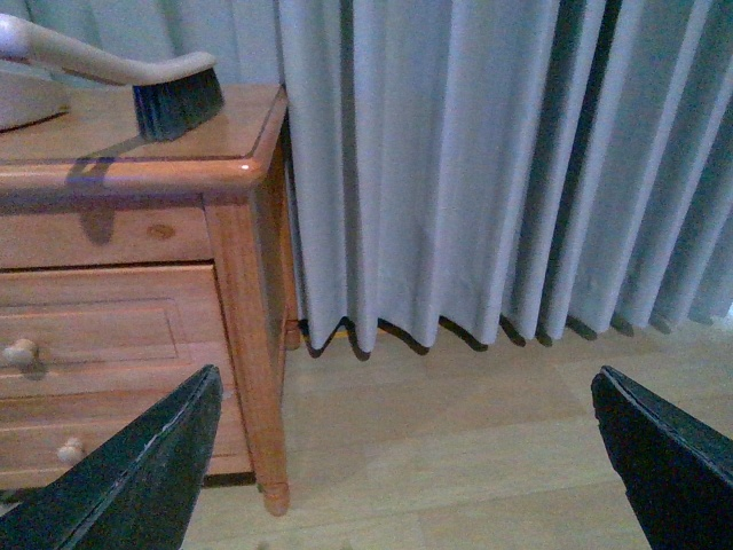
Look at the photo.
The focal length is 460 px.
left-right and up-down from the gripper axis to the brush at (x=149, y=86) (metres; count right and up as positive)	(-0.21, +0.02)
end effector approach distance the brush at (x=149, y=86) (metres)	0.38
